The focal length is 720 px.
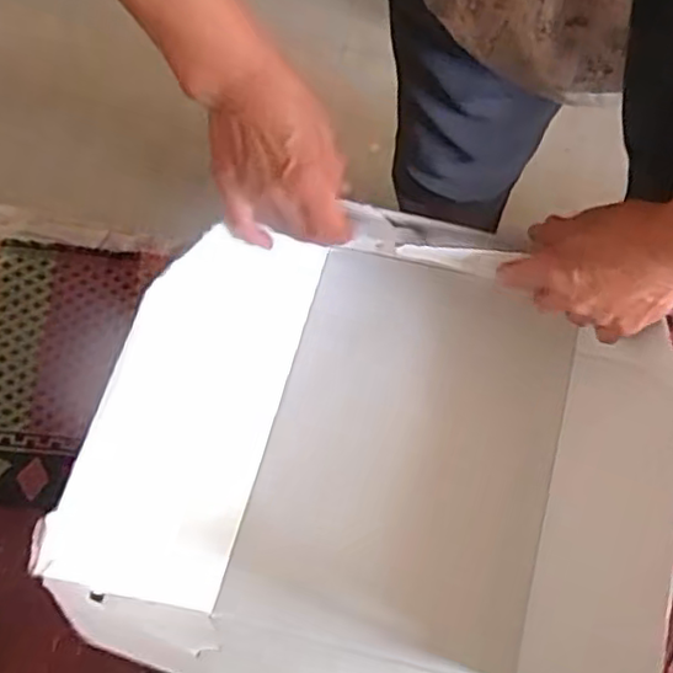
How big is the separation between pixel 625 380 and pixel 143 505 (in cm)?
34.9

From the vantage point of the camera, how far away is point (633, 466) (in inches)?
17.95

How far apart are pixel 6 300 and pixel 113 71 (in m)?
0.894

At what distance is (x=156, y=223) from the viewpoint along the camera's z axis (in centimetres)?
133.6

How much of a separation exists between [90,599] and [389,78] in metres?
1.174

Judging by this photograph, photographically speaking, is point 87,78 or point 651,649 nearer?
point 651,649

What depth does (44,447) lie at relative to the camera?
0.590 metres

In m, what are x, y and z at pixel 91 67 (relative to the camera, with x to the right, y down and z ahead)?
(-0.416, -0.466, 1.405)

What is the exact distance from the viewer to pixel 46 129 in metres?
1.376

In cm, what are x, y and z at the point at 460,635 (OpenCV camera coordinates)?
(8.7, 20.9, 47.5)

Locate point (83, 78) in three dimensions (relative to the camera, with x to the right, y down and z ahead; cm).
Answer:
(-43.1, -44.5, 140.2)

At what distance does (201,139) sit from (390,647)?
110.1 cm

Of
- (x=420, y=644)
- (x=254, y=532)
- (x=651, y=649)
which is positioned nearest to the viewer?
(x=651, y=649)

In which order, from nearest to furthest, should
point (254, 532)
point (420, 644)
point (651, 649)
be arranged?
point (651, 649) < point (420, 644) < point (254, 532)

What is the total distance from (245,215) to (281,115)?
0.080m

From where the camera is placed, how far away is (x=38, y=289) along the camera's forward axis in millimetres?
634

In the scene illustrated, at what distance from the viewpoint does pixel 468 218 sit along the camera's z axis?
0.909 metres

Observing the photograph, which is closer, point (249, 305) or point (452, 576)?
point (452, 576)

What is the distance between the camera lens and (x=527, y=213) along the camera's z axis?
1251mm

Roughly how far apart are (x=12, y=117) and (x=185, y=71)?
1.069 m

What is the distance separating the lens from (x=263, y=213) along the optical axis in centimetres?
51.5

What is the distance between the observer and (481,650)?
0.464m

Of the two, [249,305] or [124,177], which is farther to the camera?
[124,177]
